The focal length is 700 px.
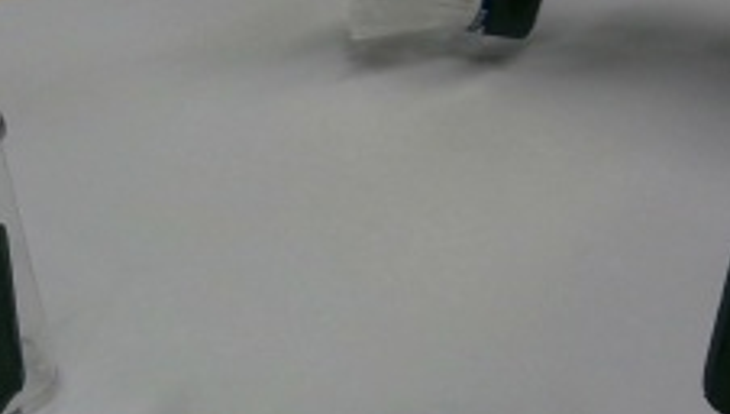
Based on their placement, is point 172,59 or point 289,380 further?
point 172,59

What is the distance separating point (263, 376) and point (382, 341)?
3.8 cm

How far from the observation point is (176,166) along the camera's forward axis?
0.277 m

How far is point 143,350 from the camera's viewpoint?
196 mm

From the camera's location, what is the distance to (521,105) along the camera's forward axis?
34.5 centimetres

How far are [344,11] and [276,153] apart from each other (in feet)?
0.588

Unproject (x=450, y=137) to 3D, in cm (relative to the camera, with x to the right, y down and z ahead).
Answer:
(3.7, -3.0, 31.4)

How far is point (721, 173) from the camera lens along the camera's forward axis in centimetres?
30.7

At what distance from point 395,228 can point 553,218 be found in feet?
0.199

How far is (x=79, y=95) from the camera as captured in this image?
1.061 ft

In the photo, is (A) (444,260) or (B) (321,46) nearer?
(A) (444,260)

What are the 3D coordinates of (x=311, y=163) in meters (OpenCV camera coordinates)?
(-0.022, -0.018, 0.288)

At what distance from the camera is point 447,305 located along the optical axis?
224 millimetres

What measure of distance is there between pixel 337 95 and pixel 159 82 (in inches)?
3.48

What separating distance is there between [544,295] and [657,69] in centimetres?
21.6

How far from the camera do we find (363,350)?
204 mm

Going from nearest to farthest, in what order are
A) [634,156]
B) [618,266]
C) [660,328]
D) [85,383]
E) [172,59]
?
[85,383], [660,328], [618,266], [634,156], [172,59]

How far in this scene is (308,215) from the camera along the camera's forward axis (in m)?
0.258

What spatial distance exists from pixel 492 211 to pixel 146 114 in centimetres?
15.8

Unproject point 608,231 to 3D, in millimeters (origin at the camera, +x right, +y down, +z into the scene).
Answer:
(88, 9, 265)

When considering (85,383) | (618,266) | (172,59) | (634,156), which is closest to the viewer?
(85,383)

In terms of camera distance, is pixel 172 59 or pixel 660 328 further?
pixel 172 59

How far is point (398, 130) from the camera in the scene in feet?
1.037
